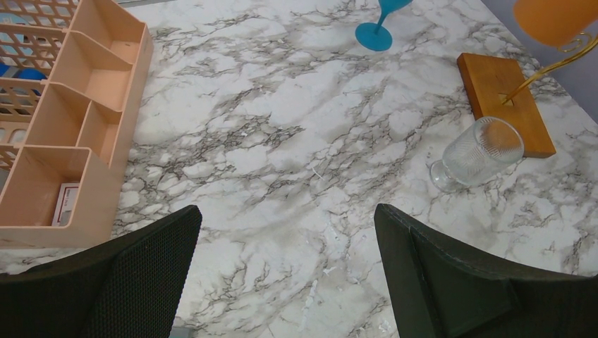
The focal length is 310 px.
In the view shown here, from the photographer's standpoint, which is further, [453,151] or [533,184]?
[533,184]

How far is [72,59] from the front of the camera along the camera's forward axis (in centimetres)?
36.9

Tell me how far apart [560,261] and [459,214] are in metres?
0.164

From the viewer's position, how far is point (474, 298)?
0.218 feet

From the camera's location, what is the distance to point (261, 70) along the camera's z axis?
0.504 m

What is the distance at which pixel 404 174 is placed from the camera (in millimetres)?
463

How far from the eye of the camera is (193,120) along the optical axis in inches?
17.42

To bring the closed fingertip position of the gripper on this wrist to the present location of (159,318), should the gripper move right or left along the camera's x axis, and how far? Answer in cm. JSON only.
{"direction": "left", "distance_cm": 4.3}

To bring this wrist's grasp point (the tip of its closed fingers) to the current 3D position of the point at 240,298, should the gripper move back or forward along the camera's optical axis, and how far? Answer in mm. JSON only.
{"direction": "forward", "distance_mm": 204}

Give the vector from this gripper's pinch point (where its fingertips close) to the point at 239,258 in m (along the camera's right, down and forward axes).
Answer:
(-0.069, 0.086, 0.223)

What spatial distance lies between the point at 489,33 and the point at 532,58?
103 millimetres

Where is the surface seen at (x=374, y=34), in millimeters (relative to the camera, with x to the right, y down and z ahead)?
(140, -265, 585)

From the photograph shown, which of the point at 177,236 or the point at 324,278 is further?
the point at 324,278

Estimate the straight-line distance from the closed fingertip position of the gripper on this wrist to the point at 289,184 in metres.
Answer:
0.276

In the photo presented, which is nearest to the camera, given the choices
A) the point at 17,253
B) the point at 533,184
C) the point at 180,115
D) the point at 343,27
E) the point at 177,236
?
the point at 177,236

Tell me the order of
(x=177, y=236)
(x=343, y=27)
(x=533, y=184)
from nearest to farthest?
(x=177, y=236)
(x=533, y=184)
(x=343, y=27)

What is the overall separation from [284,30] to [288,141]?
235mm

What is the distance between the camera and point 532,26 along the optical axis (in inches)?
14.11

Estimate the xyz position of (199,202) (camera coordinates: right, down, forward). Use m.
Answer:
(-0.132, 0.039, 0.393)

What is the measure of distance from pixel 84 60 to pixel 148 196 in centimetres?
19.8

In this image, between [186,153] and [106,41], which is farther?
[106,41]

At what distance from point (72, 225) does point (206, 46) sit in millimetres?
349

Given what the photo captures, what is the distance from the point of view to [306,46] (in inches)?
21.49

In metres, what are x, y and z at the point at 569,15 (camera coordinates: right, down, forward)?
(0.294, -0.172, 0.333)

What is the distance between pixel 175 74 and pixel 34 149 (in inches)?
8.92

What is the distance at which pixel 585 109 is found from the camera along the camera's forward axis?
24.15 inches

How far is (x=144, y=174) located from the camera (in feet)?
1.300
